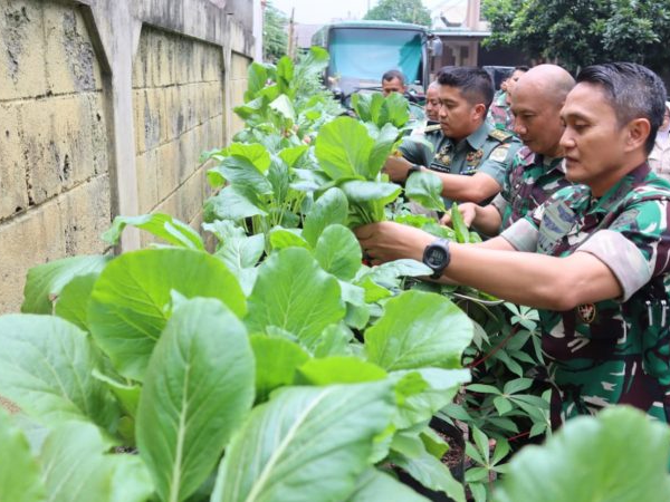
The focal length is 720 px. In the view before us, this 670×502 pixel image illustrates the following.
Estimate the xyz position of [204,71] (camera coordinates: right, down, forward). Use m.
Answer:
(-0.91, -1.25, 5.00)

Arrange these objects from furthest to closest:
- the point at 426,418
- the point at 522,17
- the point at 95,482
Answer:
the point at 522,17 → the point at 426,418 → the point at 95,482

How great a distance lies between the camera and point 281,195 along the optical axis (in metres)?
1.61

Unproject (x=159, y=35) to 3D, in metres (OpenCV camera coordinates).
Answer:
(-0.86, -1.05, 3.49)

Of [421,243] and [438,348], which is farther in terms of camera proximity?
[421,243]

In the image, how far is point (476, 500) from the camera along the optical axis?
5.04 feet

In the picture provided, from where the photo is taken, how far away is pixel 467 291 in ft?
5.84

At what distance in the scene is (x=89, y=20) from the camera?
230 centimetres

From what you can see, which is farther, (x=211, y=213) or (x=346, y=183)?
(x=211, y=213)

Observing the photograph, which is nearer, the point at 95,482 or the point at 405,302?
the point at 95,482

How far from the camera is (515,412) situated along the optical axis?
1864 mm

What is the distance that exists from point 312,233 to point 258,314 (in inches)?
19.1

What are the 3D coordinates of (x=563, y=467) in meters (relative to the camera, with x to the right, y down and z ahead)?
(0.12, 0.12, 0.38)

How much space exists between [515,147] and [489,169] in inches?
7.8

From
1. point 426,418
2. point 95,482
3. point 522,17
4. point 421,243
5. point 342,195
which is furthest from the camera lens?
point 522,17

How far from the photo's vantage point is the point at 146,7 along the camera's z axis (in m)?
3.07

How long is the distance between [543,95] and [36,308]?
2.23 m

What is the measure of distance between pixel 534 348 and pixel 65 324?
1.59 meters

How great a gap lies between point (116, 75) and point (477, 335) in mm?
1664

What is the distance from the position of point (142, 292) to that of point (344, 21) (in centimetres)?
1514

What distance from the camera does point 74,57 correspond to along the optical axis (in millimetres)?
2205

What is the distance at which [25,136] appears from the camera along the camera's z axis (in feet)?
5.83

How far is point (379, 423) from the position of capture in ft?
1.61
